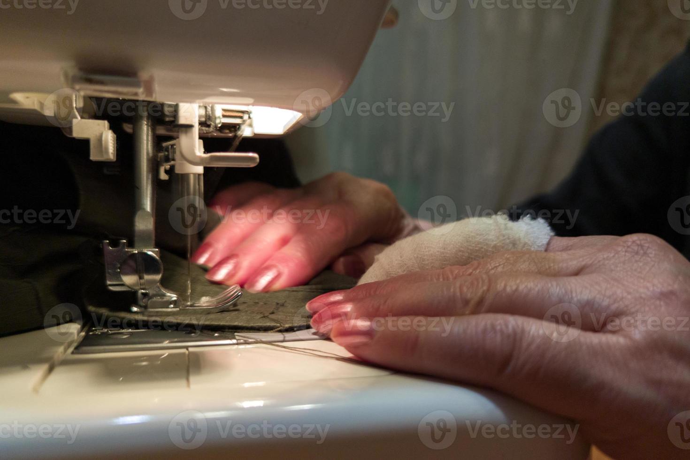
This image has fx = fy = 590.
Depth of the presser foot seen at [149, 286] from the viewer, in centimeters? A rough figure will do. 17
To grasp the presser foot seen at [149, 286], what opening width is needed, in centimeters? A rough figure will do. 2
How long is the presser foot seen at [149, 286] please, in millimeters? 37
